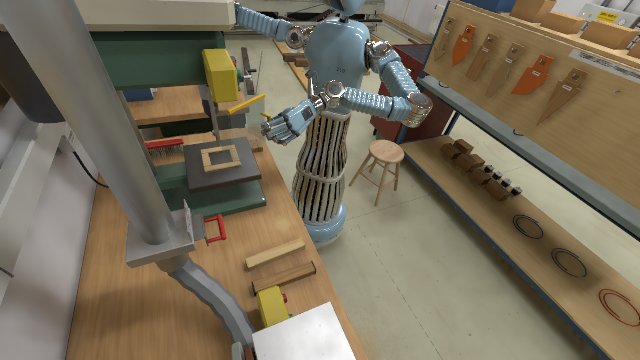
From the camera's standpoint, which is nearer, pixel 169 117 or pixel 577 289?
pixel 169 117

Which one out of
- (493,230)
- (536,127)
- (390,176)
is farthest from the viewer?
(390,176)

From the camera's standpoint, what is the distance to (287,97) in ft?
11.435

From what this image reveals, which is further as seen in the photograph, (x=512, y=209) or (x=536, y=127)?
(x=512, y=209)

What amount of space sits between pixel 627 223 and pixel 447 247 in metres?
1.000

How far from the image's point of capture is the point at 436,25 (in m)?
5.405

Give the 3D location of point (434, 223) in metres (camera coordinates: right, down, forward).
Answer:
(0.974, 0.370, 2.231)

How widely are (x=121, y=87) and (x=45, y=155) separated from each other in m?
0.285

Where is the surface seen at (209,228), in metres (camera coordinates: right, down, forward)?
(-0.396, 0.174, 0.941)

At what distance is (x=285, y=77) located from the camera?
391.0cm

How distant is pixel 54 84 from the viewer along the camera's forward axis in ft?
0.953

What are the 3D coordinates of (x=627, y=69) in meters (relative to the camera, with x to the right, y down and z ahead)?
(1.322, -0.475, 1.128)

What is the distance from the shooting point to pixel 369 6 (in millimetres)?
5380

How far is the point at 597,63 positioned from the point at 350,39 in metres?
1.169

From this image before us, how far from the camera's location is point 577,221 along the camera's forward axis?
2452 mm

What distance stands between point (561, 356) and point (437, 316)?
2.461 ft

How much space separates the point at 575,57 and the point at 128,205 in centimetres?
187.6

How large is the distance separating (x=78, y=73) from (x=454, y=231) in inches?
95.34

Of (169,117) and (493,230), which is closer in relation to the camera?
(169,117)

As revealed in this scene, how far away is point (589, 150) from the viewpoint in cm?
129.6

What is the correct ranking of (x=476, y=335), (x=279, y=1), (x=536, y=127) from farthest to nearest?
(x=279, y=1), (x=476, y=335), (x=536, y=127)

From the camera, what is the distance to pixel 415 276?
73.31 inches

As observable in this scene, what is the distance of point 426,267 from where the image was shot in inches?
75.72
